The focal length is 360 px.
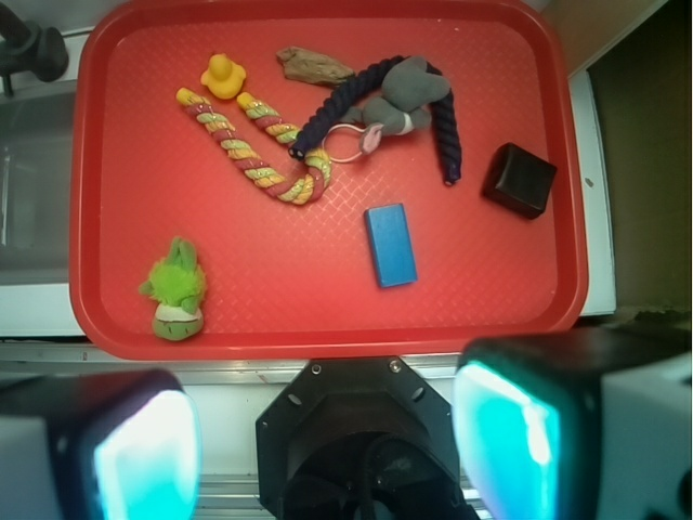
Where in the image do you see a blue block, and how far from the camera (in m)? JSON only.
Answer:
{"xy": [391, 245], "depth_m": 0.280}

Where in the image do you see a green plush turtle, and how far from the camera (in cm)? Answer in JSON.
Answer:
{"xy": [177, 290], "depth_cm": 26.5}

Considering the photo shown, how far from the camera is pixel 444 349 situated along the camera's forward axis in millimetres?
275

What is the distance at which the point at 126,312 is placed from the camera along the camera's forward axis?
0.28m

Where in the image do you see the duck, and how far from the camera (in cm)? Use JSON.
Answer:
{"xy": [222, 76], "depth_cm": 27.7}

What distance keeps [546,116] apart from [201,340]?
345 mm

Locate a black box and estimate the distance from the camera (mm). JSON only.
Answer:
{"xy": [518, 181], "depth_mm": 278}

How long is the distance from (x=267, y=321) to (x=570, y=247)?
25.4 centimetres

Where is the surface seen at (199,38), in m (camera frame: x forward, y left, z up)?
(0.295, 0.111, 0.195)

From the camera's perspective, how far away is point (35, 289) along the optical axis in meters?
0.30

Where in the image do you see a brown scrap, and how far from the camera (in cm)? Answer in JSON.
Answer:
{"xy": [313, 65], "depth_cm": 28.5}

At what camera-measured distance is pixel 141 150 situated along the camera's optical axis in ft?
0.95

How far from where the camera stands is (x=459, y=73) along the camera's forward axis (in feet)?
0.98

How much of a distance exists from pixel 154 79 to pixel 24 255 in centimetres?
19.5

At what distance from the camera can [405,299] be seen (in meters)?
0.29

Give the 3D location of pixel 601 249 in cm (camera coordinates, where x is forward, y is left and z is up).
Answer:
(30.6, -24.5, 1.4)

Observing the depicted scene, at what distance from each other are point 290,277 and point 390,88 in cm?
16.2

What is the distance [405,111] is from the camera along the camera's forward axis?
0.867ft

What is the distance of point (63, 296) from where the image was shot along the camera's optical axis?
0.30 m
